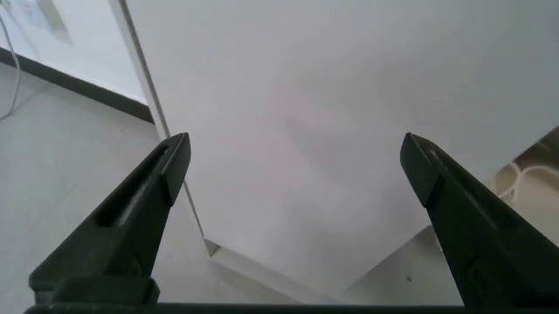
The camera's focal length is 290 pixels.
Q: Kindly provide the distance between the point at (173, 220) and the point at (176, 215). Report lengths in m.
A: Best guess: 0.014 m.
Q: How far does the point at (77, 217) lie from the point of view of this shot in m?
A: The depth is 0.602 m.
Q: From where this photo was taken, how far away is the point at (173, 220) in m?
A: Approximately 0.650 m.
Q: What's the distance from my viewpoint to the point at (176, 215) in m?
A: 0.656 m, roughly.
